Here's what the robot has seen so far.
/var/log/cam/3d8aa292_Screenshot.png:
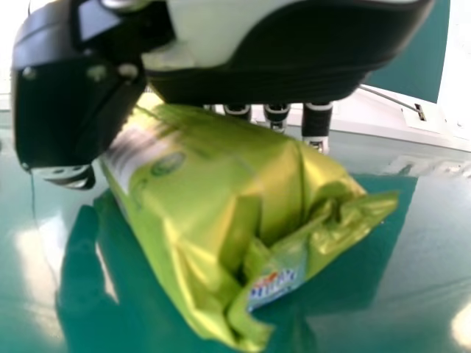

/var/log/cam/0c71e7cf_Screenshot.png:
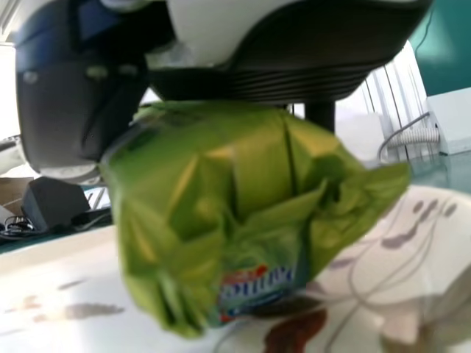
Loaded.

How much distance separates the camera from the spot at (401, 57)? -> 441 millimeters
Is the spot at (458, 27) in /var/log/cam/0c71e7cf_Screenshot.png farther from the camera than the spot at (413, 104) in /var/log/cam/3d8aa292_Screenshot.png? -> no
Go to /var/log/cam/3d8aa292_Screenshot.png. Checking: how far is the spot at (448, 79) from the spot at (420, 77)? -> 99 millimeters
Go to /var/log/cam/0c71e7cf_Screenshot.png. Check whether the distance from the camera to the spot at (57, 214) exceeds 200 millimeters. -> yes
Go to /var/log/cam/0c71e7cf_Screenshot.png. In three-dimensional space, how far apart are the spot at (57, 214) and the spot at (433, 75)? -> 761 millimeters
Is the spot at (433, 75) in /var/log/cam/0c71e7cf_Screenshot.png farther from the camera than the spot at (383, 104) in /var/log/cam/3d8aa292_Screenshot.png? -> no
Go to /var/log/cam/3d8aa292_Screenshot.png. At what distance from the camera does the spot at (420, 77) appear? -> 552 millimeters
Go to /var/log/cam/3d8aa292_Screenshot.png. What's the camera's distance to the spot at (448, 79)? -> 561 millimeters
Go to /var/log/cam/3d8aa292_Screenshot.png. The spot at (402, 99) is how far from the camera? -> 518 millimeters
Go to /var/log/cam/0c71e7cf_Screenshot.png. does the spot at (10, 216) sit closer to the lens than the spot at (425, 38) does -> no
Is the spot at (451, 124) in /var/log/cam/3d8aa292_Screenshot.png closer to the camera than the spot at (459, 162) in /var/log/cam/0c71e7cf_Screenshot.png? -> no
